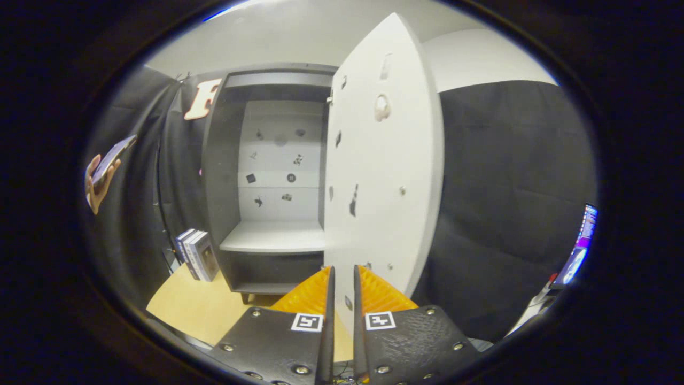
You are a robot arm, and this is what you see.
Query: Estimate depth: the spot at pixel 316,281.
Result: 11.3 centimeters.
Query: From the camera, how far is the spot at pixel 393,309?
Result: That's 7.7 centimeters.
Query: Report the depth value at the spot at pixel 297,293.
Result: The depth is 9.5 centimeters.
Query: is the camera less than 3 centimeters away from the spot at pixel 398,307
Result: no
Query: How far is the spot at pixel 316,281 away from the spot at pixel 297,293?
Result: I'd say 2.1 centimeters.
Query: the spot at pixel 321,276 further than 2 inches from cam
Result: yes
